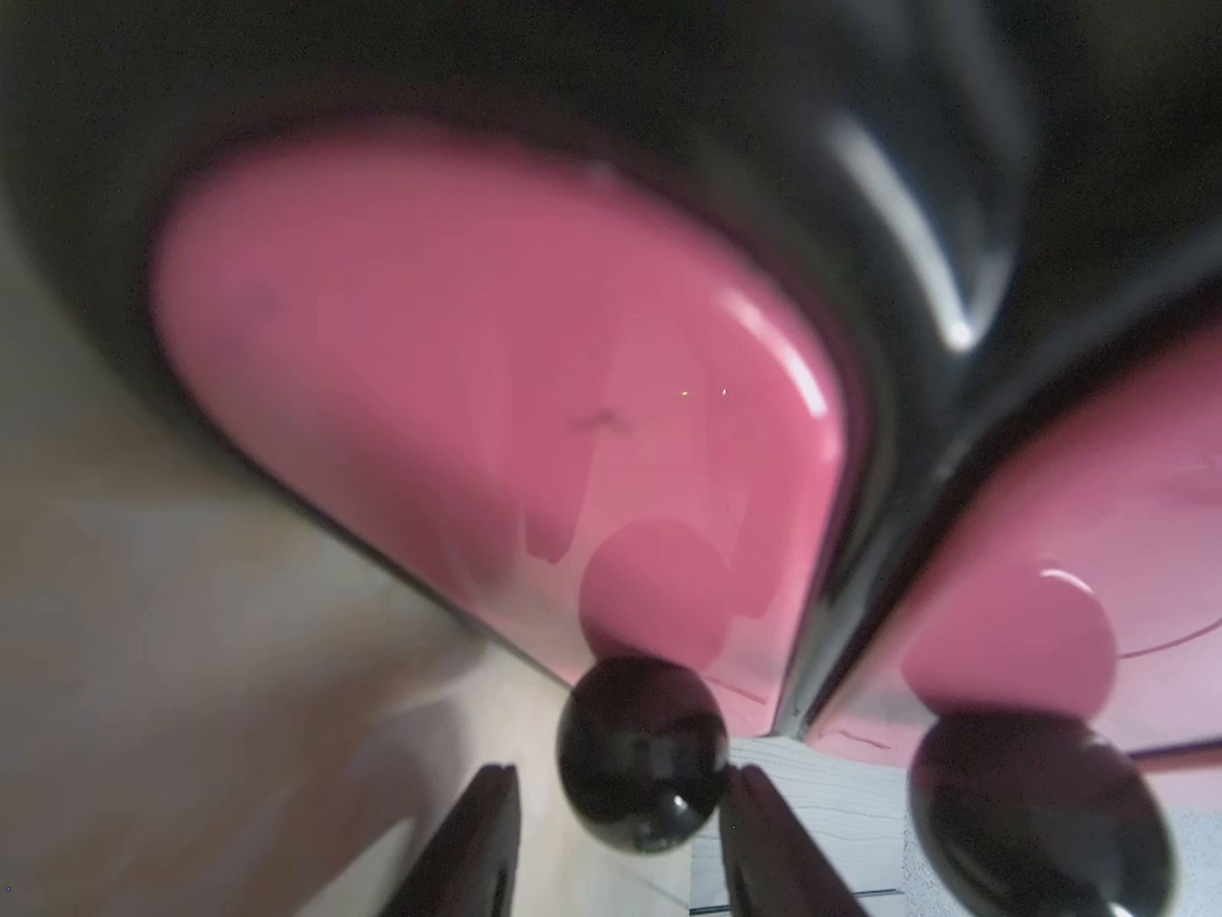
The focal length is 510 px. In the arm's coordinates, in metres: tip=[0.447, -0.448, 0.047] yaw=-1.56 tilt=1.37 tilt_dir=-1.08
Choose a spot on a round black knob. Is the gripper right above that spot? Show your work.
Round black knob: at (642, 763)
Where the gripper would land: (600, 769)
Error right in the image: about -0.014 m (measured in the arm's xy plane; from this camera angle, the point appears right of the landing spot)
Error up in the image: about 0.009 m
Image right, in the arm's axes = (cos(yaw), sin(yaw)) = (cos(-1.56), sin(-1.56)) = (0.011, -1.000)
Image up, in the arm's axes = (-sin(yaw), cos(yaw)) = (1.000, 0.011)
Move = error right * image right + error up * image up = -0.014 * (0.011, -1.000) + 0.009 * (1.000, 0.011) = (0.009, 0.014) m
Target = tip + move = (0.447, -0.448) + (0.009, 0.014) = (0.456, -0.434) m
Distance to move = sqrt(0.009^2 + 0.014^2) = 0.017 m
Lined up (within 0.02 m)? 0.017 < 0.02, so yes
